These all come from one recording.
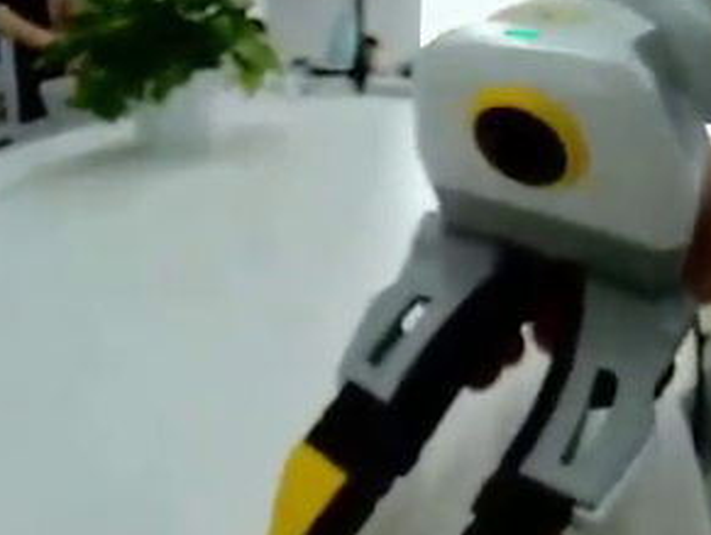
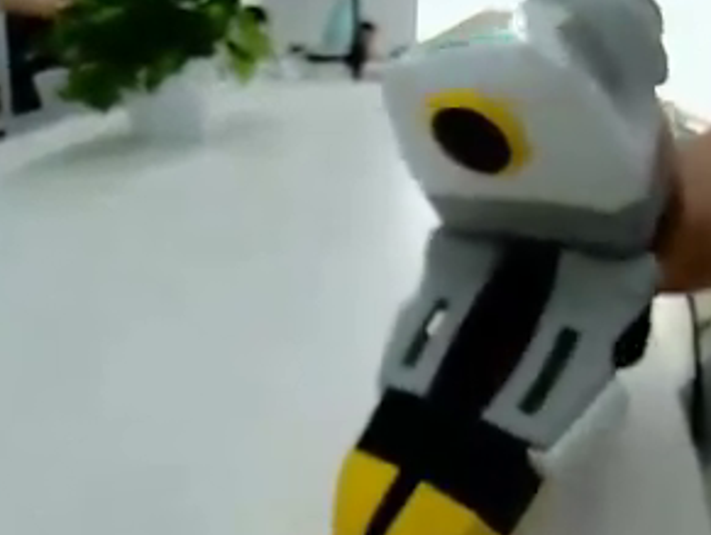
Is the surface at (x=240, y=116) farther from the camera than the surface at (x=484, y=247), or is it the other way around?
The surface at (x=240, y=116).
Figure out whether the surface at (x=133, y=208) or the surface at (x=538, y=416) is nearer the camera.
The surface at (x=538, y=416).
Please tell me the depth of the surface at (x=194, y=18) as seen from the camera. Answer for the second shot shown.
Approximately 25.7 inches.
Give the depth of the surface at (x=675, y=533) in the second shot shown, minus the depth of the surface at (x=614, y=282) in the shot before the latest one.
1.2 inches.
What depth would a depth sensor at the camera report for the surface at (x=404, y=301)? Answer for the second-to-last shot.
Approximately 6.2 inches.
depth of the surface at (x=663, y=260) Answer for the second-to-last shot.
Approximately 4.4 inches.
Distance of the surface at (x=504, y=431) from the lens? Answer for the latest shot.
Approximately 5.0 inches.
